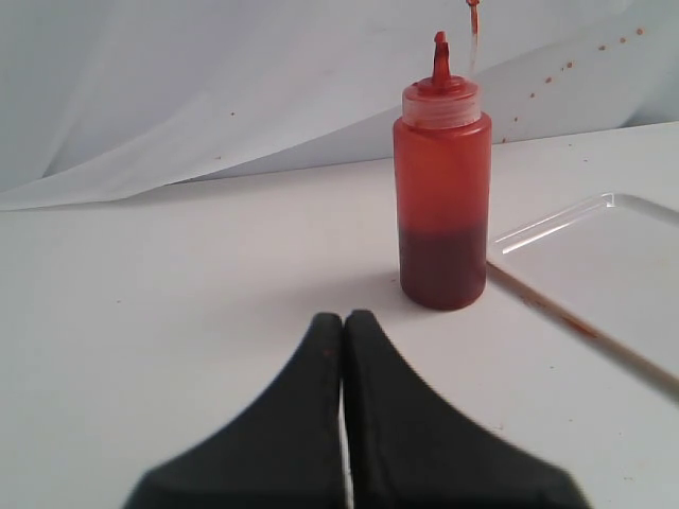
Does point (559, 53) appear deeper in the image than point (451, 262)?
yes
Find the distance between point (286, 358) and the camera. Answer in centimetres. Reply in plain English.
About 38.5 cm.
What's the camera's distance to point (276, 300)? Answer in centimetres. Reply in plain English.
About 45.1 cm from the camera.
